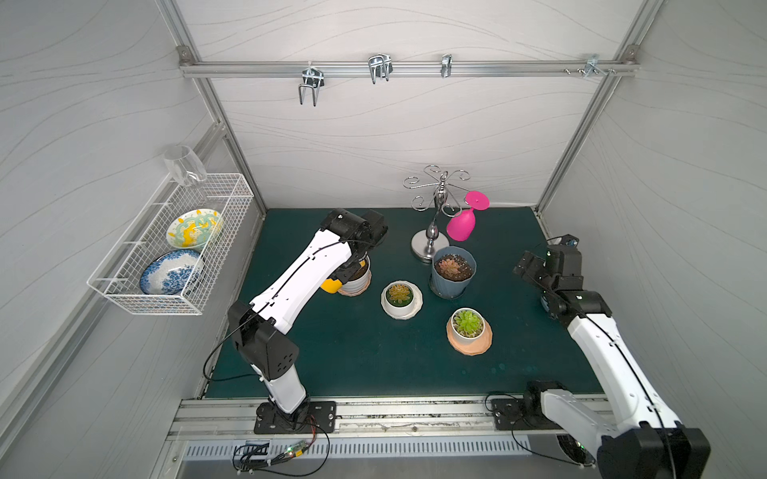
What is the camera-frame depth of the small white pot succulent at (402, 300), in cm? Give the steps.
Real size ~ 12.1 cm
Edge pixels: (402, 280), (402, 319)
Size in pixels = 319 - 280 = 39 px
Focal length ~ 290 px
Distance from the camera = focal length * real size / size in pixels = 290 * 12.1 / 39 = 90.0 cm
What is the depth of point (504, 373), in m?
0.827
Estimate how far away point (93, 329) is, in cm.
52.5
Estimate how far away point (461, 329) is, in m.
0.808
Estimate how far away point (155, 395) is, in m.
0.689
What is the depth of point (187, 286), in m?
0.552
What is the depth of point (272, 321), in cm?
43.8
